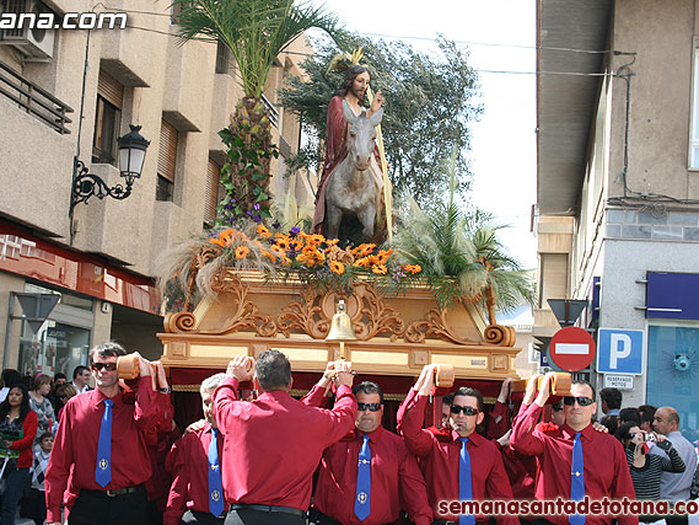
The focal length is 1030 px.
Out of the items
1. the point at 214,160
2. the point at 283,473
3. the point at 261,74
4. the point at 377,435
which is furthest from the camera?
the point at 214,160

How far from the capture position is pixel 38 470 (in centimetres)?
1051

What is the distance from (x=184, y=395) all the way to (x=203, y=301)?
901mm

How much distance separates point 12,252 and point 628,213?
27.5 feet

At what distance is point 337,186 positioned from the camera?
26.4 feet

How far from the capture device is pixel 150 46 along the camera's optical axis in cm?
1859

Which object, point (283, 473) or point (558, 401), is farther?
point (558, 401)

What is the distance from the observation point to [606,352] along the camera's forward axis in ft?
40.2

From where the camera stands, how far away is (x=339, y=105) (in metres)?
8.11

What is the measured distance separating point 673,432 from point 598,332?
383 cm

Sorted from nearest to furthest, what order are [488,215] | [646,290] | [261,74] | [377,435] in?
1. [377,435]
2. [488,215]
3. [261,74]
4. [646,290]

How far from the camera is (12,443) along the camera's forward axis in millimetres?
9590

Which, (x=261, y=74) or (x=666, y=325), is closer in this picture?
(x=261, y=74)

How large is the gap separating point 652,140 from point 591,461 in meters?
8.01

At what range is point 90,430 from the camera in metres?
6.28

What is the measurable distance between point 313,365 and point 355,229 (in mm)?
1619

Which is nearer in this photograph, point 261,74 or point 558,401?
point 558,401

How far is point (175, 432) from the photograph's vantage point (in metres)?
7.05

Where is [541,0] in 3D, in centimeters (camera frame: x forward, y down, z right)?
(1405, -357, 261)

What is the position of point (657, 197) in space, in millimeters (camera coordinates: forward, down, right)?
(13139, -829, 3927)

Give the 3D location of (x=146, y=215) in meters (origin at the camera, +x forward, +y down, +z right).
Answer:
(18.76, -0.85, -3.71)

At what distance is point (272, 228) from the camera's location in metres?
8.33

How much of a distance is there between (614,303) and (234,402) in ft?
28.4
